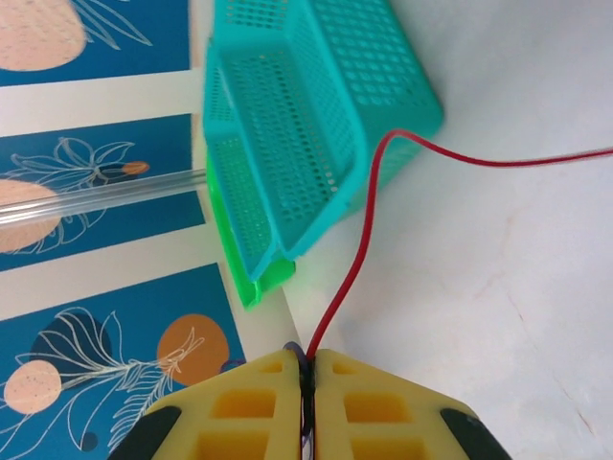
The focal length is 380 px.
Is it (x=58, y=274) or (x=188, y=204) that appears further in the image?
(x=188, y=204)

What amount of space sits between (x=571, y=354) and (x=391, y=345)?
0.817ft

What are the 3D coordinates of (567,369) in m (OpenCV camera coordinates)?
(0.182, 0.097, 0.258)

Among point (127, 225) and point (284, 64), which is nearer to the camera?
point (284, 64)

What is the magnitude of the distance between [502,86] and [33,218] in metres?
0.980

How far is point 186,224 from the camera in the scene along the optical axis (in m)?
0.975

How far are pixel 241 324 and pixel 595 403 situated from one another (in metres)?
0.769

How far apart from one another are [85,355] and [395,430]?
93.5 centimetres

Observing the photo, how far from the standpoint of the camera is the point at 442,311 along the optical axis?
14.59 inches

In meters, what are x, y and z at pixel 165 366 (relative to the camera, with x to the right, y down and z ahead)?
(-0.316, 0.309, 0.848)

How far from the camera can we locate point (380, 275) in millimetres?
466

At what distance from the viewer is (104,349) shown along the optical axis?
0.827 metres

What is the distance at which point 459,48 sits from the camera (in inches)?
10.92

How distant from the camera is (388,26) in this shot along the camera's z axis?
31.1 centimetres

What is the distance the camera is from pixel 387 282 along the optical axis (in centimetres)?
45.5

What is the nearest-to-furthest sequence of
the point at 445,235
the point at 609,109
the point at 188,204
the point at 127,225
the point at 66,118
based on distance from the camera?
the point at 609,109, the point at 445,235, the point at 66,118, the point at 127,225, the point at 188,204

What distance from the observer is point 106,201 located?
36.36 inches
